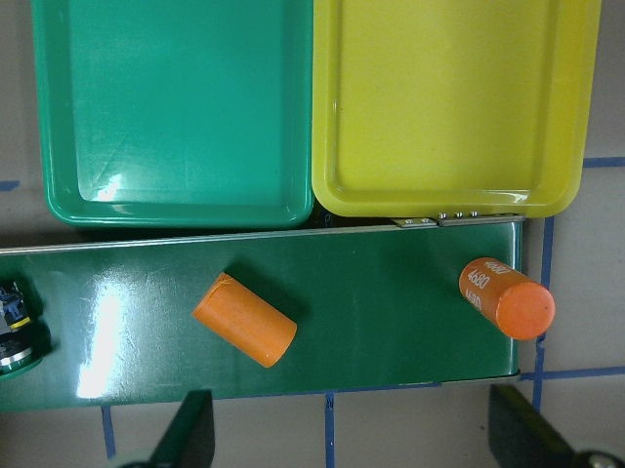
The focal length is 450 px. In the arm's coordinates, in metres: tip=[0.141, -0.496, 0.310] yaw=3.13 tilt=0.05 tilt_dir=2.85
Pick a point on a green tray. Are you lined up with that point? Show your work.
Green tray: at (174, 102)
Where the gripper would land: (315, 264)
Offset right in the image ~ -0.130 m
Offset up in the image ~ 0.152 m
Image right, in the arm's axes = (cos(yaw), sin(yaw)) = (cos(3.13), sin(3.13)) = (-1.000, 0.012)
Image up, in the arm's axes = (-sin(yaw), cos(yaw)) = (-0.012, -1.000)
Move = offset right * image right + offset up * image up = -0.130 * (-1.000, 0.012) + 0.152 * (-0.012, -1.000) = (0.128, -0.154) m
New position = tip + move = (0.141, -0.496) + (0.128, -0.154) = (0.269, -0.650) m
Length of the move = sqrt(0.128**2 + (-0.154)**2) = 0.200 m
Lined up (within 0.02 m)? 0.200 >= 0.02, so no
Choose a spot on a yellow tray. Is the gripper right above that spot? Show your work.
Yellow tray: at (452, 102)
Where the gripper would land: (315, 264)
Offset right in the image ~ 0.143 m
Offset up in the image ~ 0.149 m
Image right, in the arm's axes = (cos(yaw), sin(yaw)) = (cos(3.13), sin(3.13)) = (-1.000, 0.012)
Image up, in the arm's axes = (-sin(yaw), cos(yaw)) = (-0.012, -1.000)
Move = offset right * image right + offset up * image up = 0.143 * (-1.000, 0.012) + 0.149 * (-0.012, -1.000) = (-0.145, -0.147) m
New position = tip + move = (0.141, -0.496) + (-0.145, -0.147) = (-0.004, -0.643) m
Length of the move = sqrt((-0.145)**2 + (-0.147)**2) = 0.206 m
Lined up (within 0.02 m)? 0.206 >= 0.02, so no
